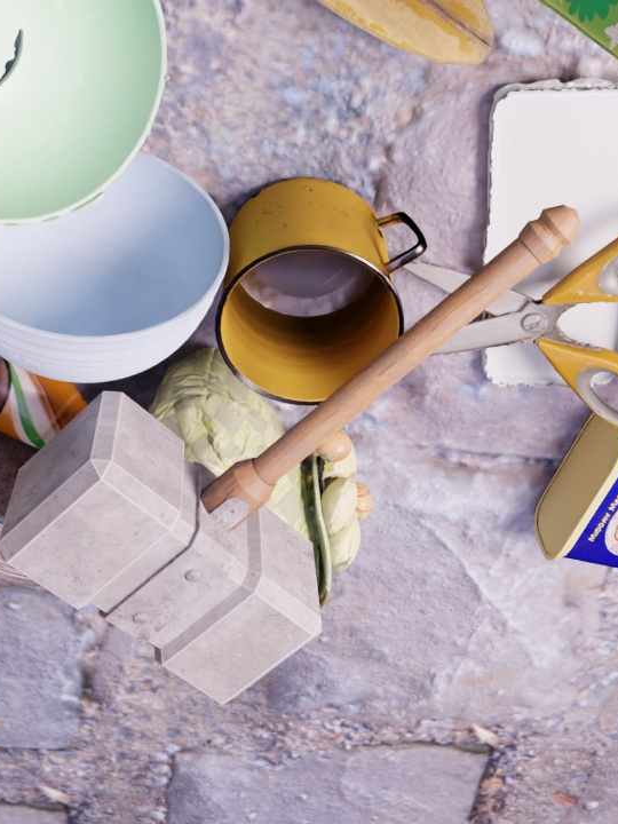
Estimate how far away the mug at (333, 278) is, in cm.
59.4
